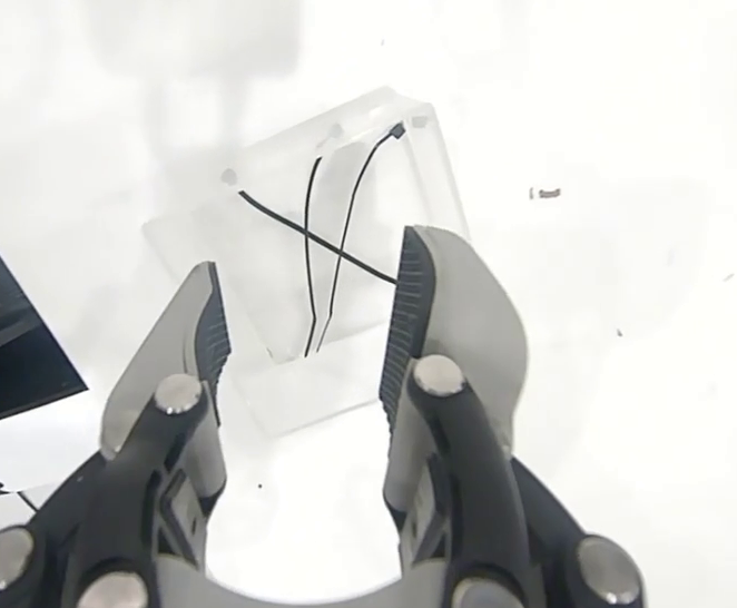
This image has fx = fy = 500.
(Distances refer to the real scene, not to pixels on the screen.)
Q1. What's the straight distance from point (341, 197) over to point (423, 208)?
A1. around 33 millimeters

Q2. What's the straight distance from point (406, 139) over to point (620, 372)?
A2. around 151 millimeters

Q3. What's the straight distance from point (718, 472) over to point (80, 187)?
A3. around 334 millimeters

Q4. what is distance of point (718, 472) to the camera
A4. around 288 millimeters

